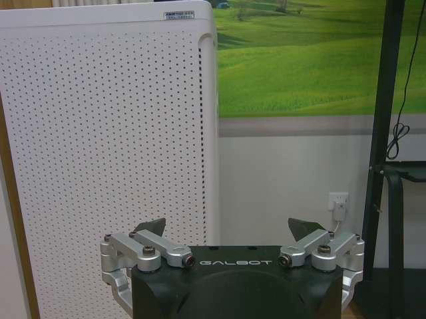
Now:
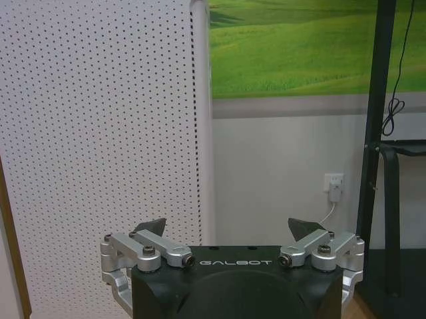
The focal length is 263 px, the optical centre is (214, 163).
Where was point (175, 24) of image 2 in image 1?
[184, 60]
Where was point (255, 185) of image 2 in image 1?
[259, 203]
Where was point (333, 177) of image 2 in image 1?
[338, 196]
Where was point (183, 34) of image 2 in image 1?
[191, 69]
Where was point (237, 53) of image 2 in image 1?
[244, 74]
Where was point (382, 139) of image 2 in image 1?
[387, 160]
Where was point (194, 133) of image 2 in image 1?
[201, 163]
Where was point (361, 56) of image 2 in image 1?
[367, 78]
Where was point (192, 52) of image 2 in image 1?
[200, 86]
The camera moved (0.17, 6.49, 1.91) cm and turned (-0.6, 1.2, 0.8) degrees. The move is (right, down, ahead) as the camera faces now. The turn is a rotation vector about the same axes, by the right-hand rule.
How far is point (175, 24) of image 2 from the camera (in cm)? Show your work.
Match in image 1: (184, 60)
Lens distortion: small
With the camera's turn undone = (184, 60) rotated by (0.6, -1.2, -0.8) degrees = (177, 57)
Disparity in y = 57 − 24 = 33 px
Pixels from centre = 57 − 163 = -106 px
Depth = (focal length × move down − pixels from centre × move ahead) ÷ disparity = (263 × 6.49 − (-106) × 1.91) ÷ 33 = (1706.87 − (-202.46)) ÷ 33 = 1909.33 ÷ 33 = 57.9 cm
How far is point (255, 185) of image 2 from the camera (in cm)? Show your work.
Match in image 1: (259, 203)
Lens distortion: small
With the camera's turn undone = (259, 203) rotated by (0.6, -1.2, -0.8) degrees = (254, 199)
Disparity in y = 199 − 185 = 14 px
Pixels from centre = 199 − 163 = 36 px
Depth = (focal length × move down − pixels from centre × move ahead) ÷ disparity = (263 × 6.49 − 36 × 1.91) ÷ 14 = (1706.87 − 68.76) ÷ 14 = 1638.11 ÷ 14 = 117.0 cm
